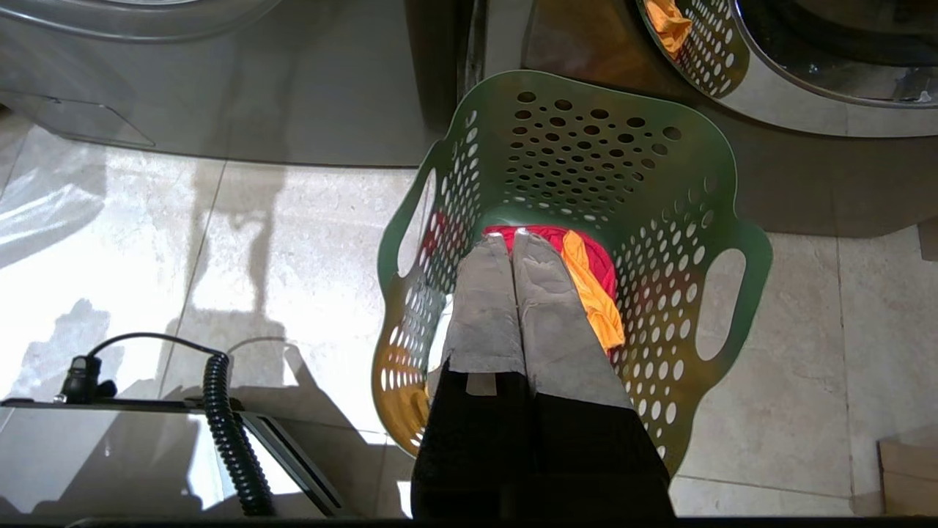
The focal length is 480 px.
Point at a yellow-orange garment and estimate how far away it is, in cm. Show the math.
Pixel: (604, 316)
Edge pixels: (564, 237), (618, 345)
Size in pixels = sqrt((618 - 564)^2 + (345 - 237)^2) = 121 px
Actual size: about 14.9 cm
Distance from the camera = focal length * actual size / size in pixels = 480 * 14.9 / 121 = 59.1 cm
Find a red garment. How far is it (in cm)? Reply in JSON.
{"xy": [601, 262], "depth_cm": 64.0}
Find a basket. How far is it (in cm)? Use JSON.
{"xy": [565, 152], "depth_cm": 58.1}
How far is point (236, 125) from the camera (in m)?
0.67
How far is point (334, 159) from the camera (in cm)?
75.3
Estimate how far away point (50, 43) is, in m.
0.52
